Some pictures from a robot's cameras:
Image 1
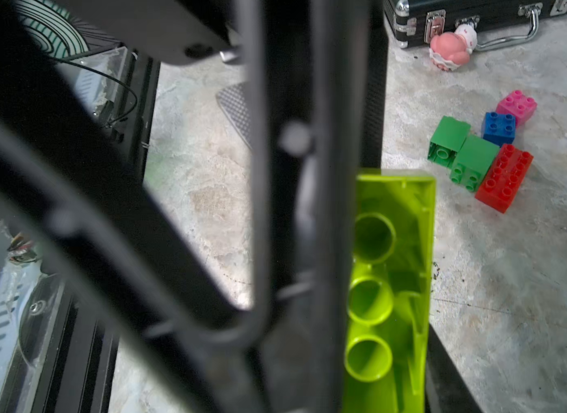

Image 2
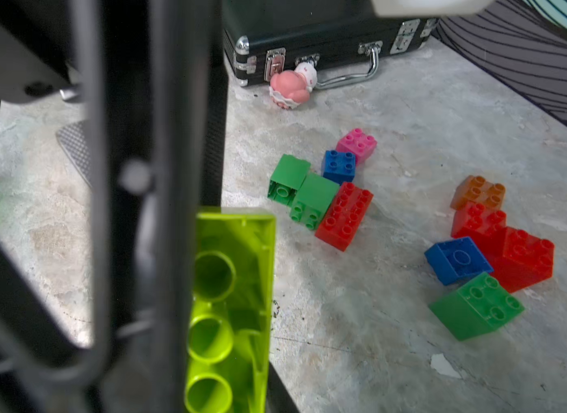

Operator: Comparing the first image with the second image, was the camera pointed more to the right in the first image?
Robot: no
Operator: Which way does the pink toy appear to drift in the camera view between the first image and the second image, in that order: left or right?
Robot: left
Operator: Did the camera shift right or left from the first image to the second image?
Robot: right
